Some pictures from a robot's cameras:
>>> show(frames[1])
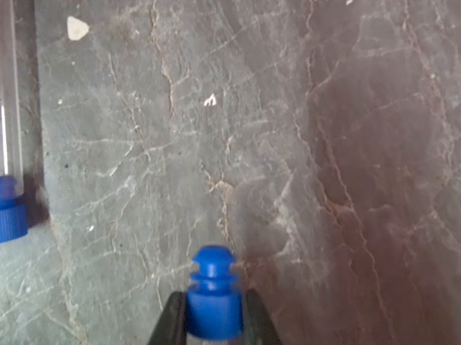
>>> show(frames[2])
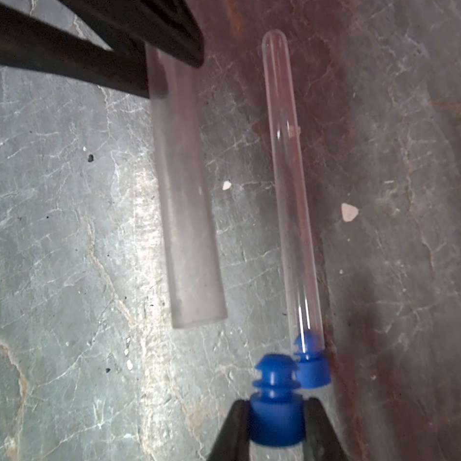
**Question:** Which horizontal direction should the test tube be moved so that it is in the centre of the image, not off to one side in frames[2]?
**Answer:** left

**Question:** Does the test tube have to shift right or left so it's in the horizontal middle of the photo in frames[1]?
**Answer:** right

